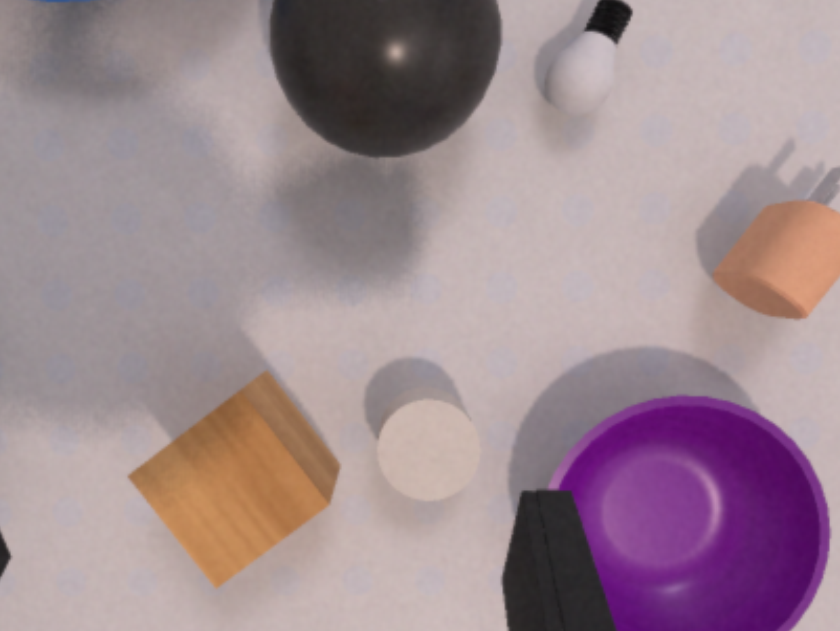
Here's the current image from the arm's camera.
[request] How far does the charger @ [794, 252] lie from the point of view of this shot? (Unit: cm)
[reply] 20.3
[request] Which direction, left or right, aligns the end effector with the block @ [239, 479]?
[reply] left
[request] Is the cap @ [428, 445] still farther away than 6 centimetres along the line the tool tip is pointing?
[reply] yes
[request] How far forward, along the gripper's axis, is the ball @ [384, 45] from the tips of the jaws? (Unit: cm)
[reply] 11.3
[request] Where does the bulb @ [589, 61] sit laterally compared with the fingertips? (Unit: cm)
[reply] right by 7.9
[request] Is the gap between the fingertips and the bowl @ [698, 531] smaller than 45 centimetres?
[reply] yes
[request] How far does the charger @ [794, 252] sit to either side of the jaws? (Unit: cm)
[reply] right by 13.6
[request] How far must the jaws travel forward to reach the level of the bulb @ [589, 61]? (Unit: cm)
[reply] 15.6
